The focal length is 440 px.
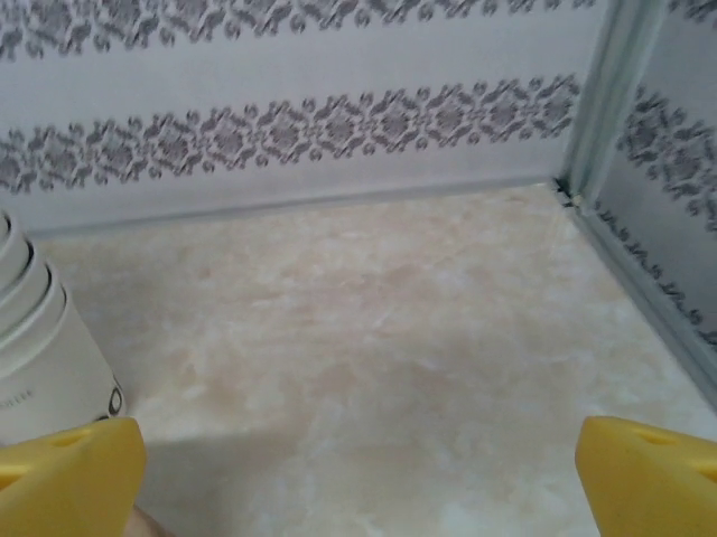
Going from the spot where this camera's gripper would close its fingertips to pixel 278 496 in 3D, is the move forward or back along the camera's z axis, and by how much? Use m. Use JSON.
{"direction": "forward", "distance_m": 0.178}

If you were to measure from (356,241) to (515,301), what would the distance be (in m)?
0.162

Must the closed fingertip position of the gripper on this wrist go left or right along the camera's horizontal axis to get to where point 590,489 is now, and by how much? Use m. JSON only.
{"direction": "right", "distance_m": 0.047}

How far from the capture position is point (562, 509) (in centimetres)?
25.6

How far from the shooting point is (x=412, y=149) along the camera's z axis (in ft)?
1.635

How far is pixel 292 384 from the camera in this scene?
1.078ft

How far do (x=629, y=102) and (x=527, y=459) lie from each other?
374 millimetres

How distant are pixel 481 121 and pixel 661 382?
0.310m

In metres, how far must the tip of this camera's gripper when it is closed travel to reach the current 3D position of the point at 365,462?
0.208

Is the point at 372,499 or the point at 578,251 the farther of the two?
the point at 578,251

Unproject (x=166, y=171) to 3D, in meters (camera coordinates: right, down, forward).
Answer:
(-0.212, -0.112, 0.484)

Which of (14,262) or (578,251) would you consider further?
(578,251)

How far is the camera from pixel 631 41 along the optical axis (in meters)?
0.412

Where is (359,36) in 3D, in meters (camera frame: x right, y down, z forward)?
(0.000, -0.224, 0.413)

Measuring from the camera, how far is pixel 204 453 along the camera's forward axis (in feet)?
0.962

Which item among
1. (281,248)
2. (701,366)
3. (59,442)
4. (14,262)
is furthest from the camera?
(281,248)

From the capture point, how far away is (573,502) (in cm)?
25.8

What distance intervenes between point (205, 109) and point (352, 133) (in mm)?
153

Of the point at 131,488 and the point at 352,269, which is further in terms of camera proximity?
the point at 352,269

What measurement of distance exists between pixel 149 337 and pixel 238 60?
0.268 meters

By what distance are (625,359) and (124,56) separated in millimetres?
500

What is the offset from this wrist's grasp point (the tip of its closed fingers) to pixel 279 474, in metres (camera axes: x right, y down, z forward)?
(-0.051, 0.094, 0.187)

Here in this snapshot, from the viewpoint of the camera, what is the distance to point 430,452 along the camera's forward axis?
11.22 inches

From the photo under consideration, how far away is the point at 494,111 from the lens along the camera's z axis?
18.79 inches

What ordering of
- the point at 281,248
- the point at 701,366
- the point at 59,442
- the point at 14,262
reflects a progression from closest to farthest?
the point at 59,442, the point at 14,262, the point at 701,366, the point at 281,248

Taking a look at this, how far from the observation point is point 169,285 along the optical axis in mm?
413

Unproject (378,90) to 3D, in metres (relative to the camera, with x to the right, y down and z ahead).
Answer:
(0.020, -0.188, 0.450)
